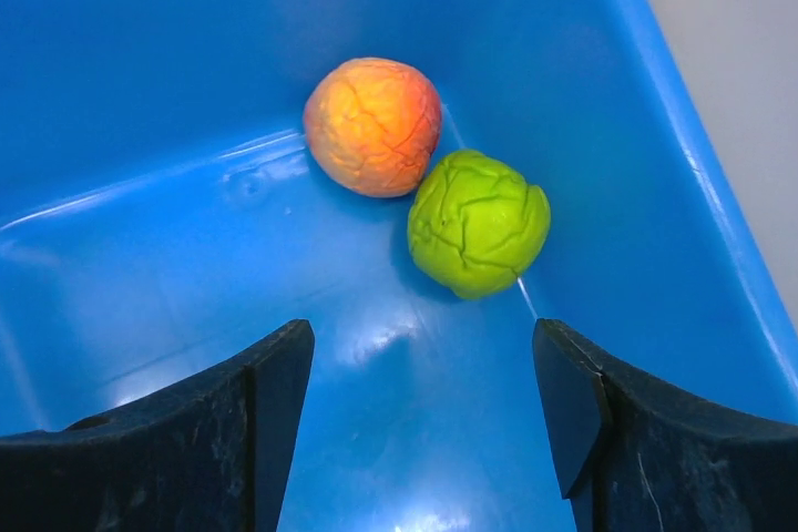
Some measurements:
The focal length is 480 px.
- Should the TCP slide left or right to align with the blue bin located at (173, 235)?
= left
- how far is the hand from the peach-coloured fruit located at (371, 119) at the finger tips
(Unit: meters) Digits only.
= 0.103
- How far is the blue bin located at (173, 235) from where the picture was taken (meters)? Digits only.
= 0.229
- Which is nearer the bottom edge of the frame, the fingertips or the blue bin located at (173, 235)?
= the fingertips
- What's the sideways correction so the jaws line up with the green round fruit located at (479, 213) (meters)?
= right by 0.022
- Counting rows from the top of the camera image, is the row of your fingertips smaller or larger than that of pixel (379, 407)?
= smaller
